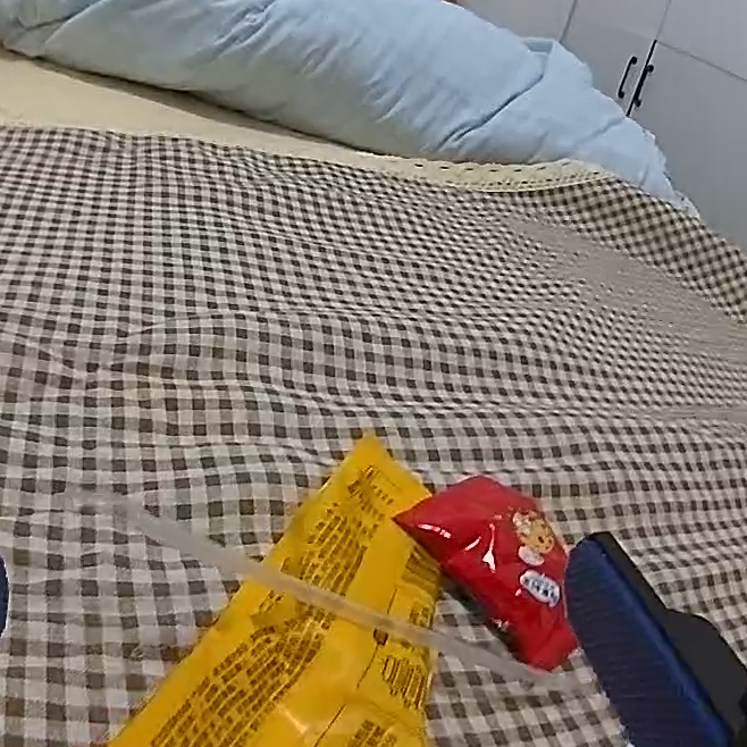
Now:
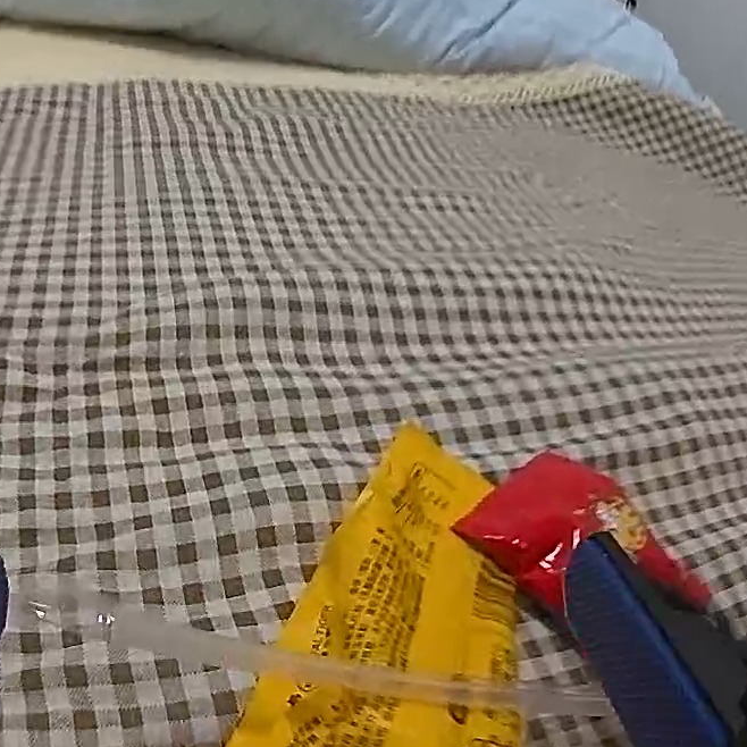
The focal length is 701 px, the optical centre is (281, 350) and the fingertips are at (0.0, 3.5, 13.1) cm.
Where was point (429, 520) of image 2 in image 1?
[376, 509]
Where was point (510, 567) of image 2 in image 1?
[438, 554]
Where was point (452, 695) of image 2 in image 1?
[377, 623]
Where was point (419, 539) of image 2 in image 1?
[365, 520]
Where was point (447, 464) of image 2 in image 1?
[396, 472]
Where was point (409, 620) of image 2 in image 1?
[350, 570]
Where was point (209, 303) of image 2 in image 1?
[217, 331]
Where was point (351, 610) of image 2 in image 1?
[306, 554]
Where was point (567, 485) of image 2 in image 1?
[493, 500]
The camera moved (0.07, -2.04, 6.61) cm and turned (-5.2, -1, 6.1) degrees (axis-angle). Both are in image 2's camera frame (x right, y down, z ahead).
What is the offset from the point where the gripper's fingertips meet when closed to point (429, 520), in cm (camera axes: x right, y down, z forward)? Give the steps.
Same point in image 1: (376, 509)
Lens distortion: small
Without the rotation = (376, 509) rotated by (5.2, 1, -6.1) degrees = (400, 432)
Shift in y = 432 − 520 = -88 px
Pixels from centre = 432 − 350 = 82 px
Depth = (focal length × move down − pixels from centre × move ahead) / shift = (701 × (-2.04) − 82 × 6.61) / (-88) = (-1430.04 − 542.02) / (-88) = -1972.06 / (-88) = 22.4 cm
Right of the camera ≈ 4.9 cm
Down from the camera ≈ 5.6 cm
Offset = (right, down, depth) − fingertips = (4.9, 5.6, 22.4) − (0.0, 3.5, 13.1) = (4.9, 2.1, 9.3) cm
Between the fingers? no
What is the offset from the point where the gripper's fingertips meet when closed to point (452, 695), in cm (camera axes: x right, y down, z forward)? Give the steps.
Same point in image 1: (377, 623)
Lens distortion: too large to triangulate
Depth ≈ 15.4 cm
Right of the camera ≈ 4.2 cm
Down from the camera ≈ 8.5 cm
Offset = (right, down, depth) − fingertips = (4.2, 8.5, 15.4) − (0.0, 3.5, 13.1) = (4.2, 5.0, 2.3) cm
Between the fingers? no
